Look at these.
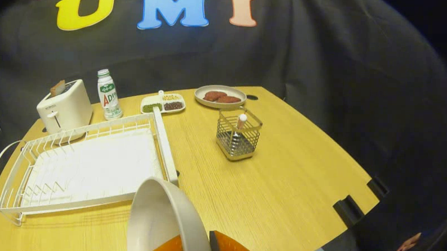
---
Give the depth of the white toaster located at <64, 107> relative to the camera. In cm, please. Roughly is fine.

35

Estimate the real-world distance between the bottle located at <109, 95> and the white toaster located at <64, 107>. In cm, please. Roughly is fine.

15

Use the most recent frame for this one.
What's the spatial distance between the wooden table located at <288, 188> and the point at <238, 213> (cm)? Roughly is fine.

12

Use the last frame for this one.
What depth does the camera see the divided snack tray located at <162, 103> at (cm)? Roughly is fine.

61

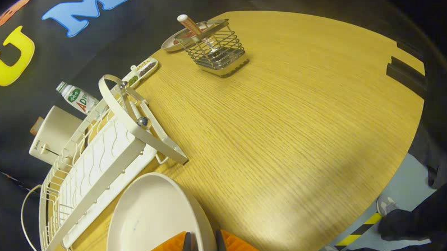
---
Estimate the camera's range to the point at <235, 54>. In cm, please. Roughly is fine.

29

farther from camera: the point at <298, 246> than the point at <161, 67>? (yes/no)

No

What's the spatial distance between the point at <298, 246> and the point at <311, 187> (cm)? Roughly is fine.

6

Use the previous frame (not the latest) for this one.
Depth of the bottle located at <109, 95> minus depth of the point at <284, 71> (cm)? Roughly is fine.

-68

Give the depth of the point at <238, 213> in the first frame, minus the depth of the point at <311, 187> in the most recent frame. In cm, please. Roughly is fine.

12

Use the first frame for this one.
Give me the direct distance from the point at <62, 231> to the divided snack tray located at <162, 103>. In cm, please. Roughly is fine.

53

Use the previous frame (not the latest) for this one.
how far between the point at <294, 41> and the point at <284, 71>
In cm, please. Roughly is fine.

26

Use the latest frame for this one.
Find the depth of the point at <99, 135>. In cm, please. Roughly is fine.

37

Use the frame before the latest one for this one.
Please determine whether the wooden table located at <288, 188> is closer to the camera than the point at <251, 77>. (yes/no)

Yes

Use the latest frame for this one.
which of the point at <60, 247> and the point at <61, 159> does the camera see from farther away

point at <61, 159>

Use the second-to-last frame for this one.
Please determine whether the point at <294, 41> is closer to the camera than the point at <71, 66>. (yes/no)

No

